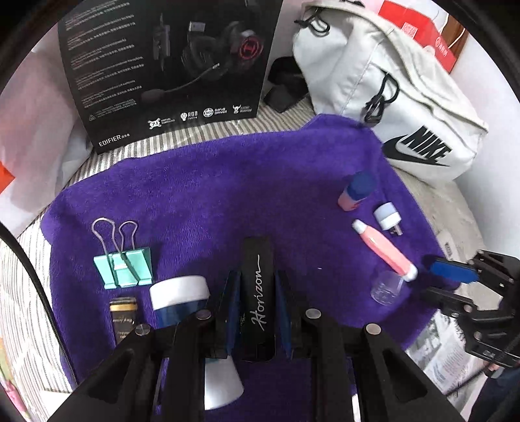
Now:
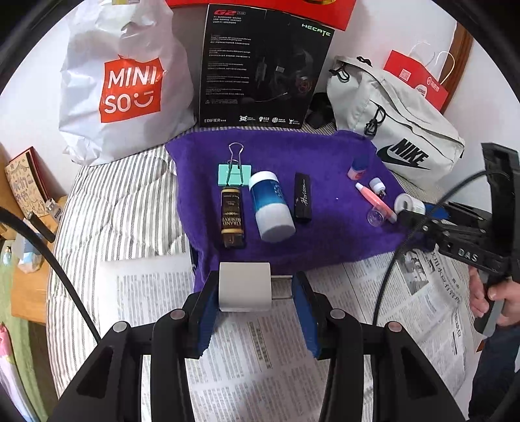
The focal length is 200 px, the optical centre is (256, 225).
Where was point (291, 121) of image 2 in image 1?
[237, 108]
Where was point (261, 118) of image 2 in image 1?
[184, 116]
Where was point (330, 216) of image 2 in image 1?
hidden
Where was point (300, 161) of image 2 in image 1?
[249, 193]
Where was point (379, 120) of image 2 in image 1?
[387, 97]
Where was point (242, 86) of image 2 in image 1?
[135, 74]
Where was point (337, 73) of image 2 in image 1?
[308, 24]
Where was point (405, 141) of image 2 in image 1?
[424, 130]
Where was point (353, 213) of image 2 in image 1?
[348, 290]
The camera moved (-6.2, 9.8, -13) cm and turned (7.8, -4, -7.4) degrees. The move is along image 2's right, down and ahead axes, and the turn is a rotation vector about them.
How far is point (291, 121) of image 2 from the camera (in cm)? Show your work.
Same point in image 1: (237, 108)
Lens distortion: too large to triangulate
Estimated depth ~ 36.0 cm
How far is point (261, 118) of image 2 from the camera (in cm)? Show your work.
Same point in image 1: (184, 116)
Lens distortion: too large to triangulate
Estimated depth ~ 34.2 cm
